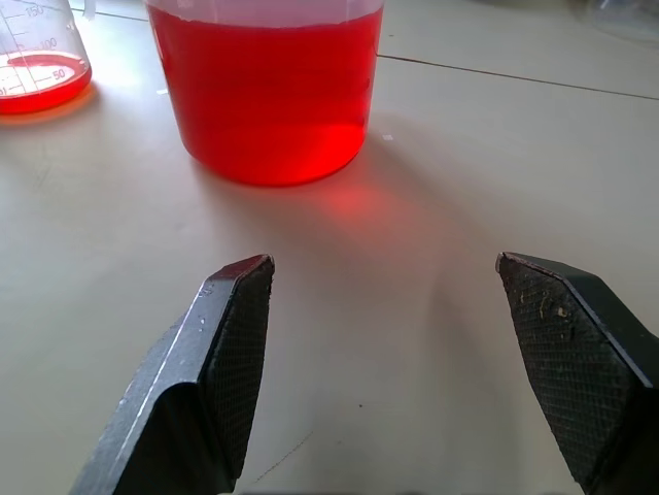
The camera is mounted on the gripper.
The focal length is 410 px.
### How far apart, point to point, are the point at column 466, row 73 and the point at column 148, row 228, in millimetres?
201 mm

### Report the depth value at the point at column 300, row 18. Use millimetres.
127 mm

### I'd like the distance from the camera to the point at column 63, row 216. Use millimetres.
156 mm

### How far does the point at column 613, row 294 lie from the point of view of this shot, in millimetres?
70 mm

